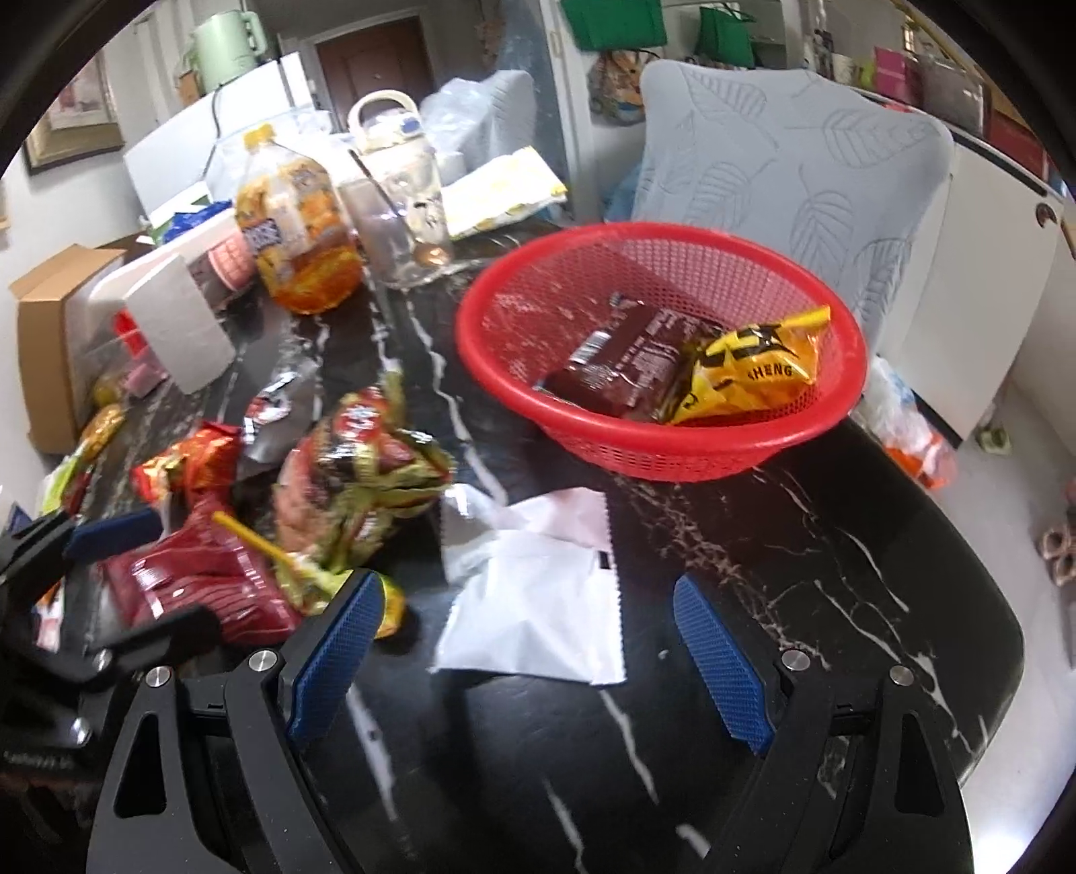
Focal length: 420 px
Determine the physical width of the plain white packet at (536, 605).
The real-world width of the plain white packet at (536, 605) is close to 2.4 inches.
